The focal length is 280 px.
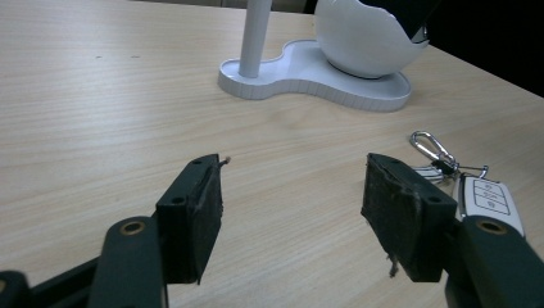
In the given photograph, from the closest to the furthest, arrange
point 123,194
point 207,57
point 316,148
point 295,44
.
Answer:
point 123,194 < point 316,148 < point 207,57 < point 295,44

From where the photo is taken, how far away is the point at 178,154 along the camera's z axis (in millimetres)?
188

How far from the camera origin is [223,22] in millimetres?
426

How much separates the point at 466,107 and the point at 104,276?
0.439 meters

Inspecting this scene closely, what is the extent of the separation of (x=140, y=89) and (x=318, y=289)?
0.682 ft

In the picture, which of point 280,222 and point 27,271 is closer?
point 27,271

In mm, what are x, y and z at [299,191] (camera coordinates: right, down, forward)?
(18, 25, 185)

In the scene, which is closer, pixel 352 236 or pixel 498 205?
pixel 352 236

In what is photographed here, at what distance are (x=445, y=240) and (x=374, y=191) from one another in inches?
1.16

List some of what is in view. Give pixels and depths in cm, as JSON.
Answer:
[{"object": "key fob", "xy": [481, 195], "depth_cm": 19.9}]

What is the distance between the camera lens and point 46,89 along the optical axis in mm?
210

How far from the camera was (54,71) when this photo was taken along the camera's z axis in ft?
0.754

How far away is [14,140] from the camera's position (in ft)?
0.548

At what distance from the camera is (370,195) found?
0.099 metres

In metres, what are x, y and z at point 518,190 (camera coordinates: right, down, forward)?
(0.219, 0.032, 0.246)

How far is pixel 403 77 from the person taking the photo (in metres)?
0.368

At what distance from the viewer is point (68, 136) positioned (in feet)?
0.586

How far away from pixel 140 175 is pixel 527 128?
454 millimetres
